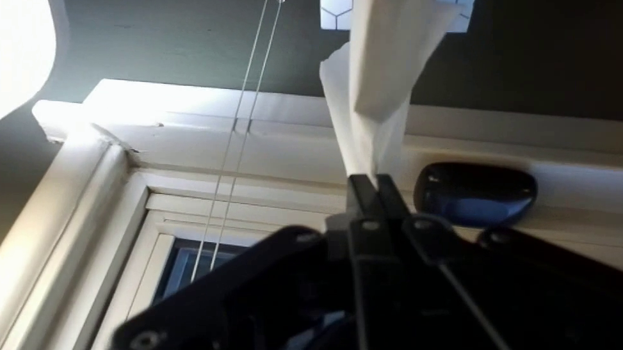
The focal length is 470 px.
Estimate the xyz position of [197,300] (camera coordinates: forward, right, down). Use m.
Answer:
(0.097, -0.024, 0.026)

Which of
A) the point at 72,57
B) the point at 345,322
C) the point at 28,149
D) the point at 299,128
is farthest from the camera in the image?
the point at 72,57

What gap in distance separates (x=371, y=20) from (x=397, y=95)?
0.029 meters

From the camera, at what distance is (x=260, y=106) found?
435mm

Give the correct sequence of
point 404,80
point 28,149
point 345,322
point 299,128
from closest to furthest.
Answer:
point 345,322
point 404,80
point 299,128
point 28,149

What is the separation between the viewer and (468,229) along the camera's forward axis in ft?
1.378

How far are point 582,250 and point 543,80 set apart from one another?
174 millimetres

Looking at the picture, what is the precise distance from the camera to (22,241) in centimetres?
35.7

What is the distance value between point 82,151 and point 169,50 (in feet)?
0.584

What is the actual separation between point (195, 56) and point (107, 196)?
0.652 ft

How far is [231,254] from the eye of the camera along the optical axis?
1.453ft

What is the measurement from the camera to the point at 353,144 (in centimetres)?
18.1

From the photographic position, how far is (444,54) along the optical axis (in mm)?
515

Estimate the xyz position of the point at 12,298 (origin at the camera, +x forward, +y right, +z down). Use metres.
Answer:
(0.333, -0.219, 0.091)

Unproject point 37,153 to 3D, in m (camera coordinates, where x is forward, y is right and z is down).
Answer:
(0.486, -0.294, -0.023)

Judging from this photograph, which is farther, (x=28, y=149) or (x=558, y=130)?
(x=28, y=149)

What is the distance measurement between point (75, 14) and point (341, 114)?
534 millimetres

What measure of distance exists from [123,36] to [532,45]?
1.545ft

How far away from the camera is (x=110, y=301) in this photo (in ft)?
1.337

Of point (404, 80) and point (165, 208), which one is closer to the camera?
point (404, 80)

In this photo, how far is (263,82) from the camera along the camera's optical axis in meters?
0.495

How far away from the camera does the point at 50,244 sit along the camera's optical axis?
1.194 feet

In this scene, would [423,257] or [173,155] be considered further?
[173,155]
